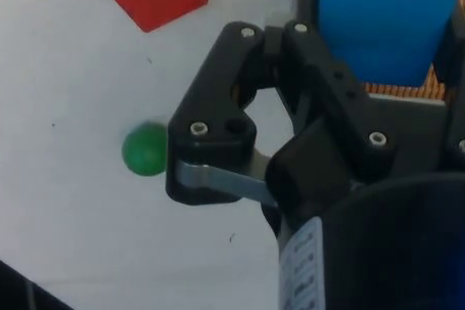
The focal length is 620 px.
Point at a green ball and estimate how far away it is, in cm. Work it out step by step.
Pixel: (146, 143)
Edge pixels: (144, 123), (144, 175)
Apparent size = 175 − 123 = 52 px
Physical size ≈ 4.4 cm
Distance = focal length × physical size ÷ apparent size = 620 × 4.4 ÷ 52 = 52.5 cm
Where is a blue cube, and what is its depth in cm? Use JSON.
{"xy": [377, 5], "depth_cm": 20.1}
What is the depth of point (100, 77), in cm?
49.8
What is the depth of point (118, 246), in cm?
65.3
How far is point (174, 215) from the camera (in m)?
0.623
